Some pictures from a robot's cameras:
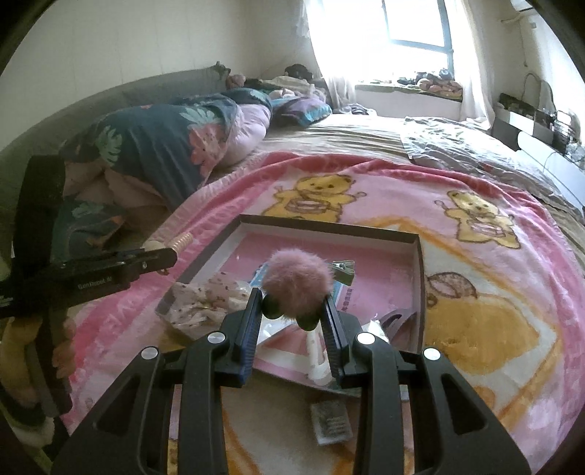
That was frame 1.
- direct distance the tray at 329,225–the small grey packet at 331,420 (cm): 26.0
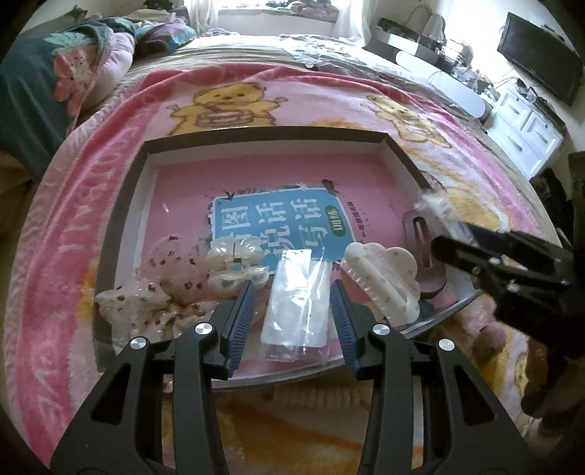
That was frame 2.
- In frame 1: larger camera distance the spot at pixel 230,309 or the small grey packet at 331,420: spot at pixel 230,309
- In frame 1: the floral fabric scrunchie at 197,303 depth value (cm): 25.1
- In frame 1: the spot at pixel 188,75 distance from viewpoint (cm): 131.9
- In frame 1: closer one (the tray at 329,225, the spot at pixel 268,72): tray at 329,225
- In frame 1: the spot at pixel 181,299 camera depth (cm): 25.7
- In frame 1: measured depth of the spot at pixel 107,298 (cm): 30.6
